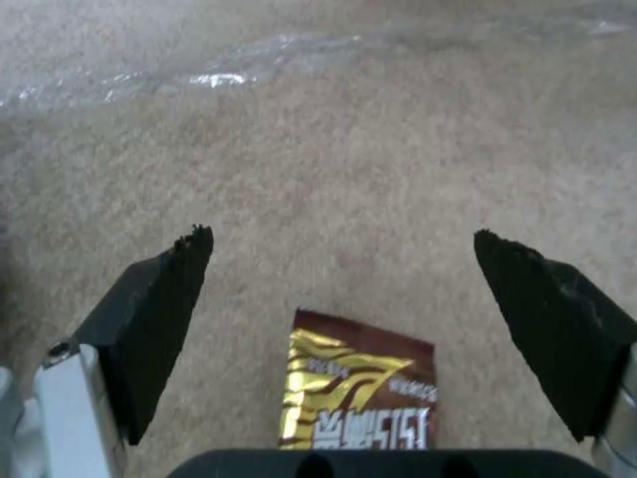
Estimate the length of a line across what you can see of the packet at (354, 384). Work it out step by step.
Physical size ≈ 7.7 cm
Opposite edges: (286, 378), (437, 393)
Size in pixels = √((437 − 286)² + (393 − 378)²) = 152 px
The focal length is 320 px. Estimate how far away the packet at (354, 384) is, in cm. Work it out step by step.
Distance = focal length × physical size ÷ size in pixels = 320 × 7.7 ÷ 152 = 16.2 cm
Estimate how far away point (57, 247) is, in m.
0.227
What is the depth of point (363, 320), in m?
0.195
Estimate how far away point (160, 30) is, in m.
0.342
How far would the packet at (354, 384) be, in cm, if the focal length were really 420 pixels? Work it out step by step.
Distance = focal length × physical size ÷ size in pixels = 420 × 7.7 ÷ 152 = 21.3 cm
